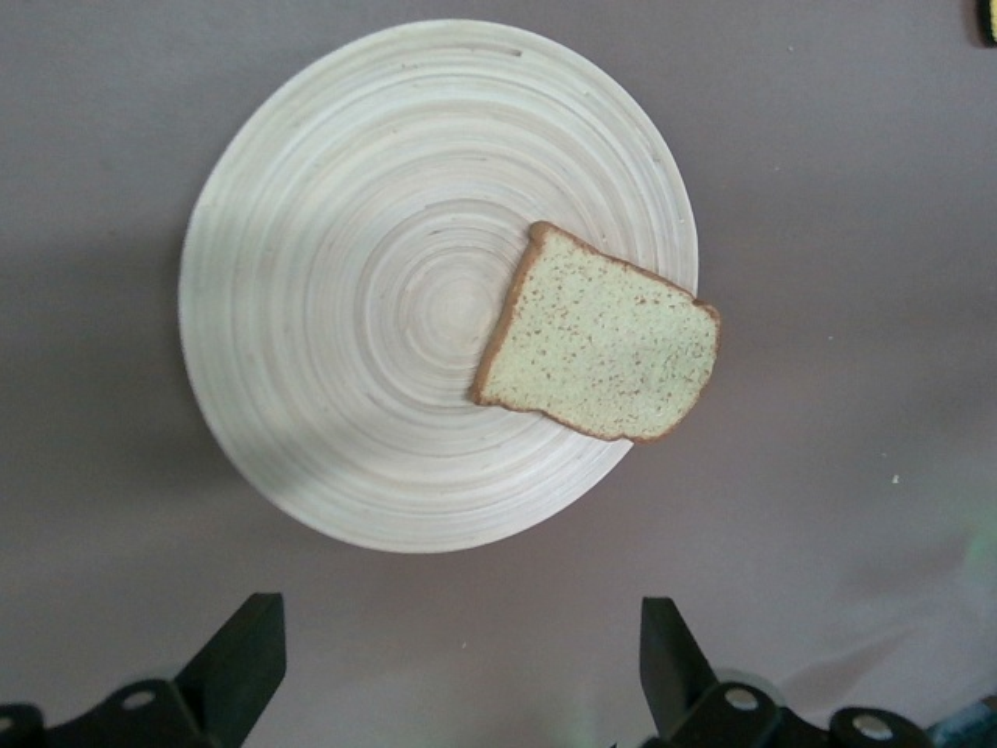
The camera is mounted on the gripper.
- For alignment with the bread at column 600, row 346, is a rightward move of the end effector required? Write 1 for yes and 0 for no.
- 1
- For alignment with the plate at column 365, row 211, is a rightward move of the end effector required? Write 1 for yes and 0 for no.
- 0
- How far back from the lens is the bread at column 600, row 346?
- 37.0 cm.
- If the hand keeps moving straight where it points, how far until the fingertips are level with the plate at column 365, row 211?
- 16.4 cm.
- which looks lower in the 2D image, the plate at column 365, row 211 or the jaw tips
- The jaw tips.
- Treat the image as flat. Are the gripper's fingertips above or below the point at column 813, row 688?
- Above.
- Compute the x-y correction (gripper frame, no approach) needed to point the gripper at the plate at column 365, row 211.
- Left by 6.2 cm; up by 13.7 cm.
